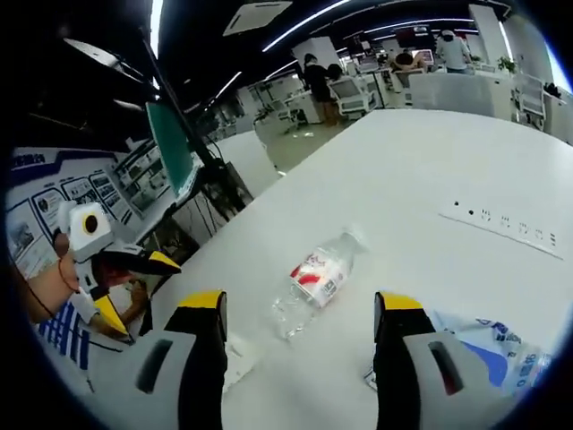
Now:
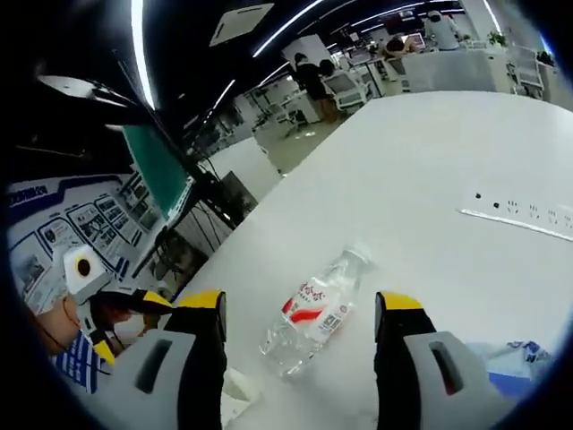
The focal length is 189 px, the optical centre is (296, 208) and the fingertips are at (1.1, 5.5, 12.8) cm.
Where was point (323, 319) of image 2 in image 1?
[324, 283]
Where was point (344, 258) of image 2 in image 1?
[342, 239]
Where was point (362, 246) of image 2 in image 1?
[356, 231]
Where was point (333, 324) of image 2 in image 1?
[332, 290]
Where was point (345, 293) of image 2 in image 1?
[342, 266]
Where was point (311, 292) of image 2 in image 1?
[316, 261]
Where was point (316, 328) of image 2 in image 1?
[318, 290]
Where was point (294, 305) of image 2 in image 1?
[301, 270]
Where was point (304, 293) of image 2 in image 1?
[310, 262]
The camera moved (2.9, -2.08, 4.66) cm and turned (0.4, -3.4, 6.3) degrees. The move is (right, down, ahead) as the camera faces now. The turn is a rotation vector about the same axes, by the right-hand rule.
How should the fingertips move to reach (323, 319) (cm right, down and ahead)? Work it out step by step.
In image 1: (324, 283)
Lens distortion: too large to triangulate
Depth by eye ≈ 15.3 cm
Right of the camera ≈ 2.5 cm
Down from the camera ≈ 10.3 cm
From the fingertips = (right, down, depth) - fingertips = (2.5, 10.3, 15.3) - (1.1, 5.5, 12.8) = (1.4, 4.8, 2.5) cm
Between the fingers? no
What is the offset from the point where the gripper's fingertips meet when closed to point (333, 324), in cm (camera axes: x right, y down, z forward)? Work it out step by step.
In image 1: (332, 290)
Lens distortion: too large to triangulate
Depth by eye ≈ 16.0 cm
Right of the camera ≈ 3.6 cm
Down from the camera ≈ 11.5 cm
From the fingertips = (right, down, depth) - fingertips = (3.6, 11.5, 16.0) - (1.1, 5.5, 12.8) = (2.5, 6.0, 3.2) cm
Between the fingers? no
